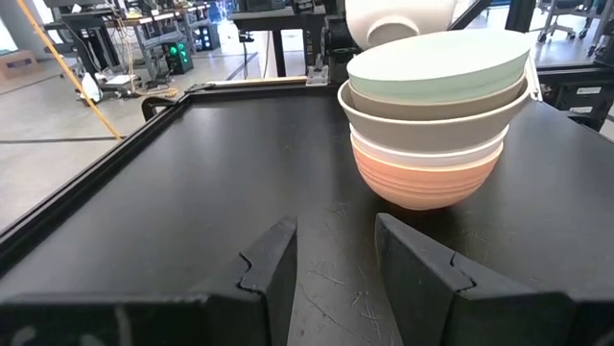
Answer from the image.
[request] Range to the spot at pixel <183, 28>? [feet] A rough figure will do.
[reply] 17
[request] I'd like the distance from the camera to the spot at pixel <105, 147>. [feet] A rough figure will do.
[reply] 9
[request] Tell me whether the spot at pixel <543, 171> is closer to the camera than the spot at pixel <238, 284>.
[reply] No.
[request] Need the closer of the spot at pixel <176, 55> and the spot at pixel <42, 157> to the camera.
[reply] spot at pixel <42, 157>
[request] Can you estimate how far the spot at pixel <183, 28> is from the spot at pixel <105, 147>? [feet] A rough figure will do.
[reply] 11
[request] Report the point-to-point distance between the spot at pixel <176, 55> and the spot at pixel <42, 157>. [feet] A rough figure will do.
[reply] 9
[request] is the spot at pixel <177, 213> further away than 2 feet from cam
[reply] No.
